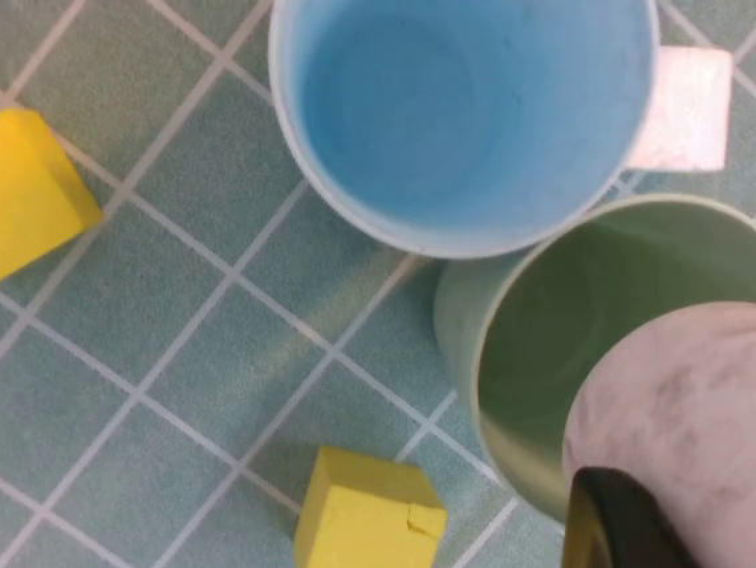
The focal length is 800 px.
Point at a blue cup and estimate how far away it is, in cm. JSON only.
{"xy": [459, 126], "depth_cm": 23.9}
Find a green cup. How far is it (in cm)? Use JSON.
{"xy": [527, 319], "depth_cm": 24.7}
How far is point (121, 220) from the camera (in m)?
0.24
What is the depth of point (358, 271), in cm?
25.0
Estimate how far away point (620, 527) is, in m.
0.10
